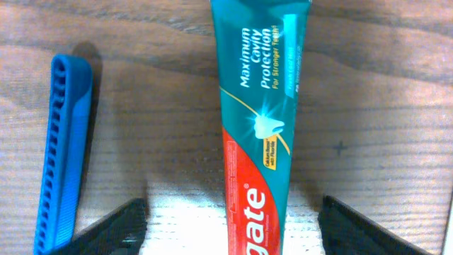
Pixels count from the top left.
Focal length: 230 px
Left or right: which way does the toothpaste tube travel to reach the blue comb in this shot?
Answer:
left
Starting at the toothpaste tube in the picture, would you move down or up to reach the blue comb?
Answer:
down
